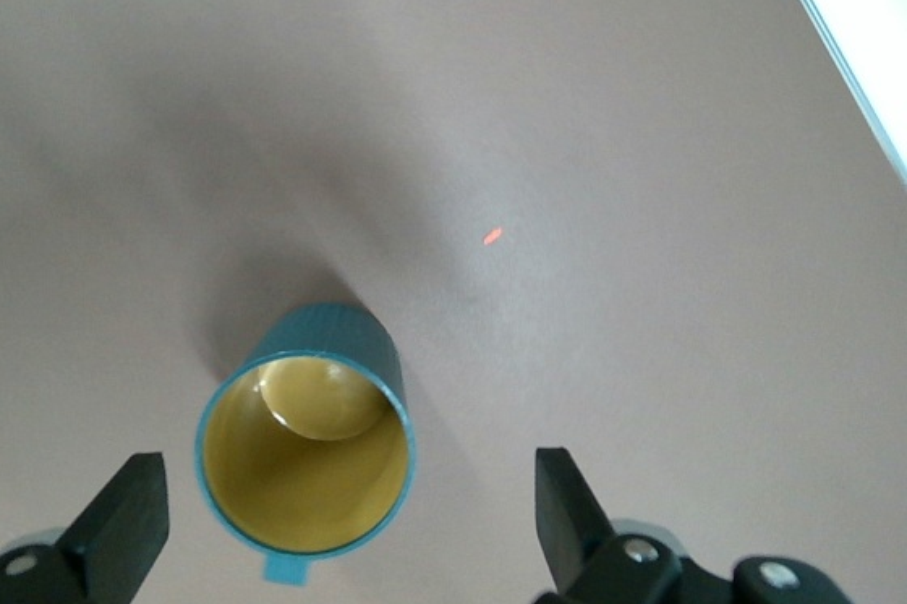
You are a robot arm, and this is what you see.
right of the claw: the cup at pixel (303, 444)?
No

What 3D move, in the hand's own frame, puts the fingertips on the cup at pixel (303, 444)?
Left by 33 mm, then down by 66 mm, then forward by 148 mm

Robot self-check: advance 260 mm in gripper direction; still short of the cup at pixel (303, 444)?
No

